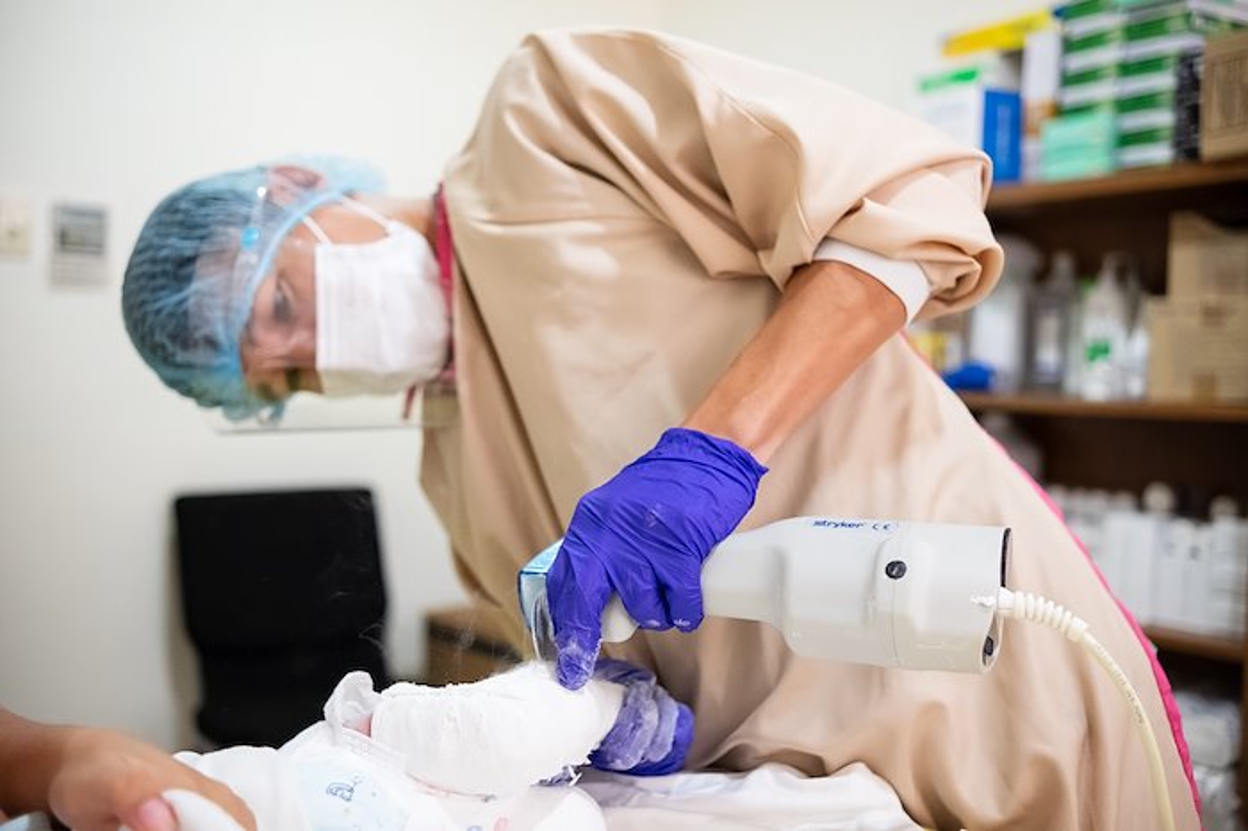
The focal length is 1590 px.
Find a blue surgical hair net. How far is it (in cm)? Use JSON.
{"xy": [220, 271], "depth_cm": 133.1}
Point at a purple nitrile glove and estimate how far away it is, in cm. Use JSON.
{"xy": [648, 543], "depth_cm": 110.3}
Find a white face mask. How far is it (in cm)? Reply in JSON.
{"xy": [378, 312], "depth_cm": 137.0}
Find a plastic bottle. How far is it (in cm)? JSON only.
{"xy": [1004, 318], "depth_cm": 263.7}
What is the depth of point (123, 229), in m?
1.27
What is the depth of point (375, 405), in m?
1.47
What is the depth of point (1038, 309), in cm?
263.7
